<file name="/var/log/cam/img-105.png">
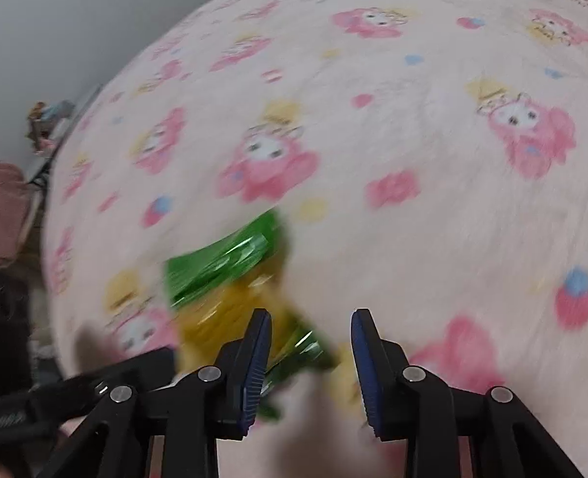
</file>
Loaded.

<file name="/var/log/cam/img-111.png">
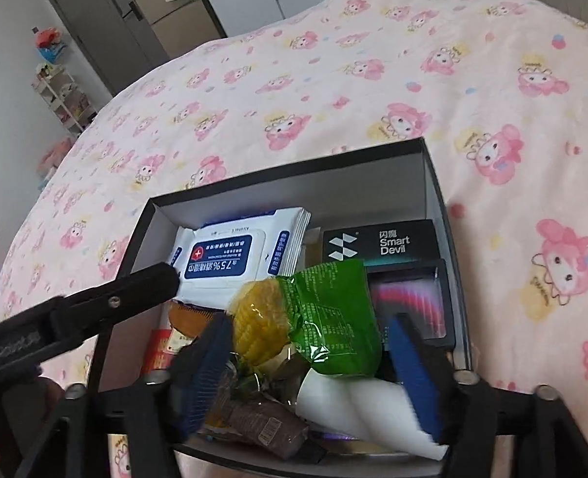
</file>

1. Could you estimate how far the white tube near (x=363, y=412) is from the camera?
15.4 cm.
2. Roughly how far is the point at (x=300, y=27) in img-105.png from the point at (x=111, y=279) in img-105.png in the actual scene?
35.3 cm.
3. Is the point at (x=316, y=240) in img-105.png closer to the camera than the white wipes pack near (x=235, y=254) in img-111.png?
Yes.
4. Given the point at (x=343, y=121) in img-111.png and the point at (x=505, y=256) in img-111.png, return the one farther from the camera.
The point at (x=343, y=121) in img-111.png.
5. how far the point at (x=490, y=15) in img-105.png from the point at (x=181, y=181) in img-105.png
39.1 cm.
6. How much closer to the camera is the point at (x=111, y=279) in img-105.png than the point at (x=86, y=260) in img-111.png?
26.1 cm.
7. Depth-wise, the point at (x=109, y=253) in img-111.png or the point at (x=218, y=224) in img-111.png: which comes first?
The point at (x=218, y=224) in img-111.png.
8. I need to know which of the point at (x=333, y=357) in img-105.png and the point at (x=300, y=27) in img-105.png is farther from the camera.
The point at (x=300, y=27) in img-105.png.
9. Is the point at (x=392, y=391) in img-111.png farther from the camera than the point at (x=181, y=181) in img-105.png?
No.
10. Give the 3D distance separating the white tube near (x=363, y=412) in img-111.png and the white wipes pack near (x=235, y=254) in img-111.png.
18.1 cm.
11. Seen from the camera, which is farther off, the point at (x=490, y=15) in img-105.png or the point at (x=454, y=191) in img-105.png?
The point at (x=490, y=15) in img-105.png.
